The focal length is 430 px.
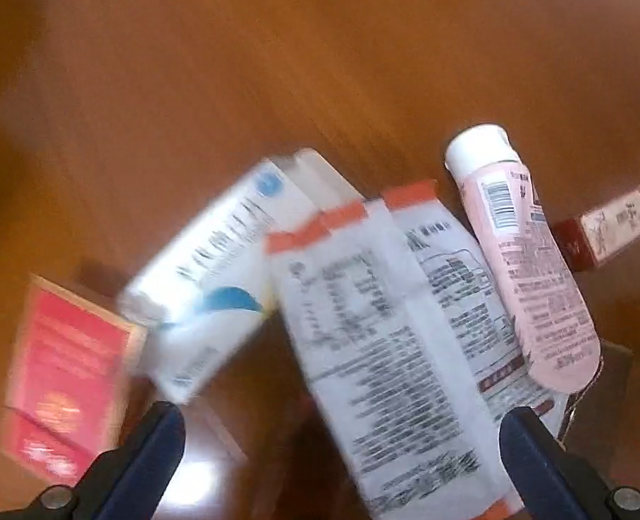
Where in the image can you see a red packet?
(68, 370)

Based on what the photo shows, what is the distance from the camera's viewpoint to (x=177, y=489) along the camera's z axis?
0.561ft

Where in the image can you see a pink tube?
(526, 265)

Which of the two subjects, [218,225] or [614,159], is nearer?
[218,225]

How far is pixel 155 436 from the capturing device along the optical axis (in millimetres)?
95

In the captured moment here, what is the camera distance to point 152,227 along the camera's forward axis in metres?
0.195

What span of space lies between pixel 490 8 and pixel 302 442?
30.7 cm

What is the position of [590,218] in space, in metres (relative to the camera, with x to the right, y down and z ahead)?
(0.154, -0.027, 0.218)

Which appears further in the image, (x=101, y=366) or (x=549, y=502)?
(x=101, y=366)

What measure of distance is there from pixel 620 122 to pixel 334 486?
0.316m

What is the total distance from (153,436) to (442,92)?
230mm

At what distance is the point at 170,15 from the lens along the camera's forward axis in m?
0.223

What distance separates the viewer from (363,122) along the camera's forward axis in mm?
225

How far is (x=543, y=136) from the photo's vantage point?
0.247 m

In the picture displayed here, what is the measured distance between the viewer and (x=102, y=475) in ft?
0.252

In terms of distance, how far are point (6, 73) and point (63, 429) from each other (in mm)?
208

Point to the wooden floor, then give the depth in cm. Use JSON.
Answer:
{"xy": [310, 25], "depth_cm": 23.6}

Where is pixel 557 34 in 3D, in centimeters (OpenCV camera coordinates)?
(18.1, -18.0, 27.5)

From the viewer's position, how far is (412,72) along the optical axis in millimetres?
239

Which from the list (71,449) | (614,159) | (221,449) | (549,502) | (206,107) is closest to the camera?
(549,502)

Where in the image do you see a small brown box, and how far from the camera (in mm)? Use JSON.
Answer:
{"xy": [610, 230], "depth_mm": 221}
